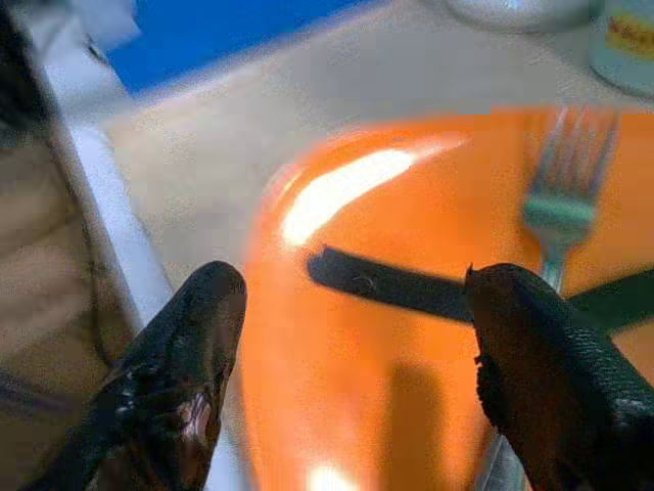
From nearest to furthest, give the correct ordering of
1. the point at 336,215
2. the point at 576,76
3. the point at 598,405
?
1. the point at 598,405
2. the point at 336,215
3. the point at 576,76

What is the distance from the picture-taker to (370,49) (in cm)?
27.3

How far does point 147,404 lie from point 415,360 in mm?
103

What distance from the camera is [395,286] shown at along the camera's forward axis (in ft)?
0.524

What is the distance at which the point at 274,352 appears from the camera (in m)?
0.145

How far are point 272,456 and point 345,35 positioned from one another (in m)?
0.266

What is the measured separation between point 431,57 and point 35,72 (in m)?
0.293

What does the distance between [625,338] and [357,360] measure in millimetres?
90

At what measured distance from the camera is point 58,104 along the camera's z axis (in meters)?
0.283

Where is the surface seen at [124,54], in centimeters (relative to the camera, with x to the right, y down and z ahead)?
(-12.0, -11.0, 24.4)

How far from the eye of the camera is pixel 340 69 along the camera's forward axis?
265 mm

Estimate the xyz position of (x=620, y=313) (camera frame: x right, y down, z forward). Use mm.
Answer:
(102, 25, 143)

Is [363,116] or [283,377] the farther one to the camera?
[363,116]

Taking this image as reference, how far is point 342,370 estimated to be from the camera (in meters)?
0.143

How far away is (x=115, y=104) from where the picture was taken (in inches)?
10.67

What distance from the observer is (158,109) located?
0.855 feet

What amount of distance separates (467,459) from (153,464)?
9.9 centimetres

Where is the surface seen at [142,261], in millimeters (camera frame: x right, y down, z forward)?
(-86, 9, 192)

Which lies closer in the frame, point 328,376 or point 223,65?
point 328,376

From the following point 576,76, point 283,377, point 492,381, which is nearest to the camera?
point 492,381

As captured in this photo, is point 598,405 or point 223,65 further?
point 223,65

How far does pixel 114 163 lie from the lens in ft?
0.778
